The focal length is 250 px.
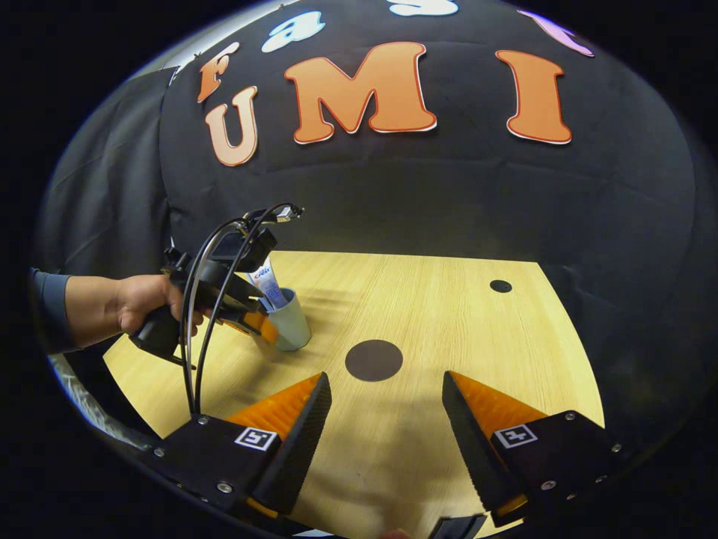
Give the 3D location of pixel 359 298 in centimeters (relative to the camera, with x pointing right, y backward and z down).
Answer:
(0.0, -54.1, 7.4)

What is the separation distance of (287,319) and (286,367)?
0.104m

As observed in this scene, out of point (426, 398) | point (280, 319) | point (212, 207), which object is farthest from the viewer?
point (212, 207)

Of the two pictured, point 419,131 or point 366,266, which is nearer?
point 419,131

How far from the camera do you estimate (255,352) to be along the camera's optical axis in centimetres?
42.7

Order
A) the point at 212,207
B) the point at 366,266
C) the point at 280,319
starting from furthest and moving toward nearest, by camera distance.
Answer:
the point at 212,207, the point at 366,266, the point at 280,319

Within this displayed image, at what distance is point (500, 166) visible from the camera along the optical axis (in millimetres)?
424

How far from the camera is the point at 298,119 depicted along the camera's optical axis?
1.704 ft

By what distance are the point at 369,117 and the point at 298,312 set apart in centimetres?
51.1

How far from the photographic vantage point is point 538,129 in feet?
1.042

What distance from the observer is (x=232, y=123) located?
574mm

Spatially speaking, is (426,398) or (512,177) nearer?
(426,398)

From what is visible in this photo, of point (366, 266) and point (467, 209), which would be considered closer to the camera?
point (467, 209)

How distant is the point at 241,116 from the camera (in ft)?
1.805

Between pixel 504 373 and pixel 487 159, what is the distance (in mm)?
491

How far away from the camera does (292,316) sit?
1.266 feet

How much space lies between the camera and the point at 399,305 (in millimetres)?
502

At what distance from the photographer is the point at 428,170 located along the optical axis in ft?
1.654

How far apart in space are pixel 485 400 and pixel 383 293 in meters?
0.450

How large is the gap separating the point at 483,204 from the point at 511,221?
0.289 feet

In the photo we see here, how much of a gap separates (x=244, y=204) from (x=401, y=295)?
0.653 metres

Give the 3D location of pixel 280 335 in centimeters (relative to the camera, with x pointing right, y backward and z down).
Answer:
(-14.0, -39.1, 12.9)

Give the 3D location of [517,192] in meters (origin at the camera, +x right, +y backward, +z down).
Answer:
(0.364, -0.444, -0.208)
